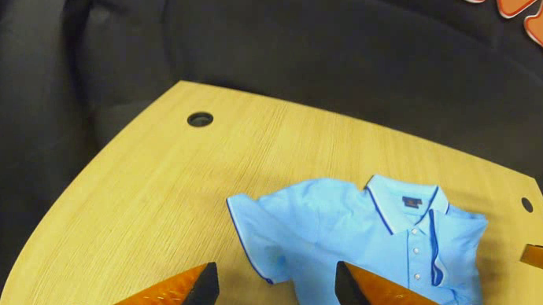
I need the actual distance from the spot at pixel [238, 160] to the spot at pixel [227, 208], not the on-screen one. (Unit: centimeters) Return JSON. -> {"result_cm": 11.1}
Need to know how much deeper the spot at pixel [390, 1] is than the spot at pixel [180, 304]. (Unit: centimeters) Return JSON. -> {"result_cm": 24.2}
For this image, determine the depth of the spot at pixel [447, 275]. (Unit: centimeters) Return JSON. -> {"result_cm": 26.3}
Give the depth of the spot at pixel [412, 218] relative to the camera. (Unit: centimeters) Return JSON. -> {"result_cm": 35.9}
